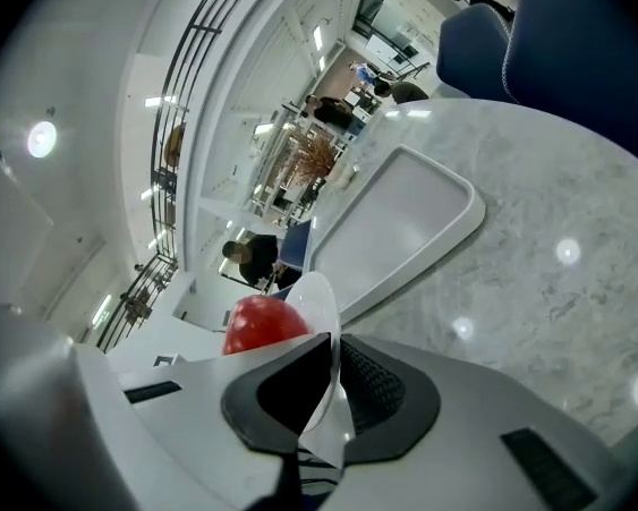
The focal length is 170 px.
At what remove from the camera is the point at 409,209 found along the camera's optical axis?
8.96 inches

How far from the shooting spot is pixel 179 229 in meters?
2.990

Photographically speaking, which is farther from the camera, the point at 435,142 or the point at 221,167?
the point at 221,167

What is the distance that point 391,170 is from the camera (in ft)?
1.006

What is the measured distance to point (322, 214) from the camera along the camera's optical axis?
0.745m

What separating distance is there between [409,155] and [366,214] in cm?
14.3

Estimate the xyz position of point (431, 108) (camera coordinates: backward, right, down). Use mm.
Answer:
(-272, 252, -345)

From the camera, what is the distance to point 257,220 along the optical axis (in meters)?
2.985

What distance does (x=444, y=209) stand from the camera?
16.8 cm

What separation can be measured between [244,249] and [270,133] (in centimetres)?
180.0

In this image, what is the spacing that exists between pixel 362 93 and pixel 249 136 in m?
3.225

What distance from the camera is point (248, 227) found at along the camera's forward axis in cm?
301.9

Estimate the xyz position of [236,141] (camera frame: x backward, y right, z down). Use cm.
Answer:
(-306.2, -178.5, -238.0)

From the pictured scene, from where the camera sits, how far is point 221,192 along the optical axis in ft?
11.501

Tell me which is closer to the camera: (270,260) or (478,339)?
(478,339)

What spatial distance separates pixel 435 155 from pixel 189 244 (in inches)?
174.63

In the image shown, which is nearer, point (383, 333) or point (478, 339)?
point (478, 339)
